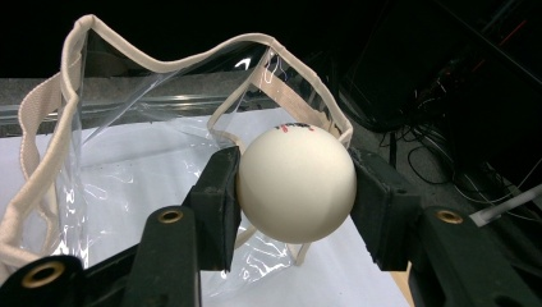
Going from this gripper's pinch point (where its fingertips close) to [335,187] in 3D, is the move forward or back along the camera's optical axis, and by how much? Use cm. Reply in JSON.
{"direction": "back", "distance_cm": 3.1}

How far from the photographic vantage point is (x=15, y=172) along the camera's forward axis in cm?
31.7

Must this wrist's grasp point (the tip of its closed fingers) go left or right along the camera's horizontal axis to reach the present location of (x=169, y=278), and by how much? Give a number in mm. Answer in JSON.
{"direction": "left", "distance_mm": 27}

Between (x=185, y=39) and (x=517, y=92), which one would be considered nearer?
(x=185, y=39)

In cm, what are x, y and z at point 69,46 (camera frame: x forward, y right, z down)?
(18.8, -13.7, -7.3)

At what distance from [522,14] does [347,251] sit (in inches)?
63.75

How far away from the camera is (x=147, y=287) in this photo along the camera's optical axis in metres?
0.047

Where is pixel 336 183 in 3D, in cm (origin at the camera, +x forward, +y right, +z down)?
(8.2, 1.9, 0.9)

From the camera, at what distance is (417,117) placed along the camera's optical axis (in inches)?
64.29

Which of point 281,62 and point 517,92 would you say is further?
point 517,92

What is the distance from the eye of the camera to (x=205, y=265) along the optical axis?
0.074 metres

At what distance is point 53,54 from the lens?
3.462 ft

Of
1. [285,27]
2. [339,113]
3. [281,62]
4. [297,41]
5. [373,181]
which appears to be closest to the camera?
[373,181]

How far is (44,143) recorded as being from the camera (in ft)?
1.122

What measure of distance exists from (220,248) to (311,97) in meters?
0.262

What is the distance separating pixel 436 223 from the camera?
63mm

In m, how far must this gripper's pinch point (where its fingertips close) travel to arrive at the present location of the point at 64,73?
0.154

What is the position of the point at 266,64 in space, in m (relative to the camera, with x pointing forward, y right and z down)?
(0.343, -0.005, -0.109)

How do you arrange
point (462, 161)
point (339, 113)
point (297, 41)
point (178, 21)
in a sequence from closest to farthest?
point (339, 113)
point (178, 21)
point (297, 41)
point (462, 161)

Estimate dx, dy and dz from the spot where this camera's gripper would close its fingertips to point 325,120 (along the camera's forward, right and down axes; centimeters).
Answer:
(17.4, 4.8, -4.0)

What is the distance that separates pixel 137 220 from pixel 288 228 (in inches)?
11.76

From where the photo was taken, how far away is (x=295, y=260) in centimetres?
34.7

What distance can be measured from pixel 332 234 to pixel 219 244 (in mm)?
344

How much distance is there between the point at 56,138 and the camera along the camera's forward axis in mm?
135

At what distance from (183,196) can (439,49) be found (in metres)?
1.289

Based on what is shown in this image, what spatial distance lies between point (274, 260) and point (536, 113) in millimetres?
1328

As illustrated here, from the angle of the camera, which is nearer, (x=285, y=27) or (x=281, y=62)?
(x=281, y=62)
